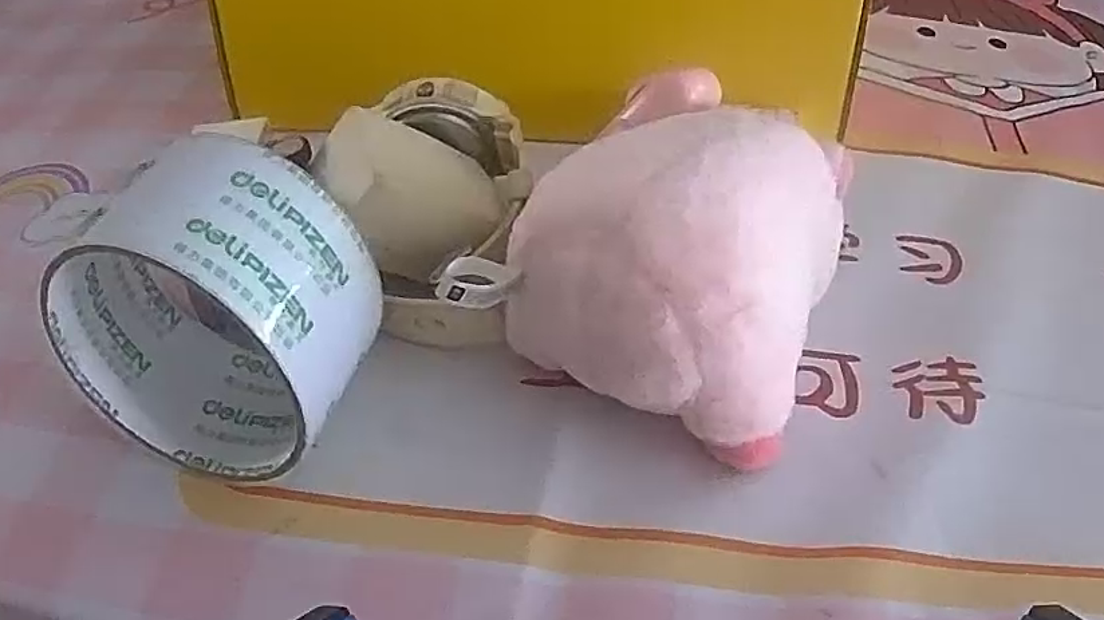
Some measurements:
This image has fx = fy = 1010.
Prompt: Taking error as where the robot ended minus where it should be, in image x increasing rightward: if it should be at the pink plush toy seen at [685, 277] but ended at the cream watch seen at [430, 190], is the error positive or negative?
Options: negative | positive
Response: negative

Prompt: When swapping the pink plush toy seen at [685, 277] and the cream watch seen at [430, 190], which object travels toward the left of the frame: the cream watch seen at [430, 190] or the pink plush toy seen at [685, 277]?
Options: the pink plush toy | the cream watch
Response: the pink plush toy

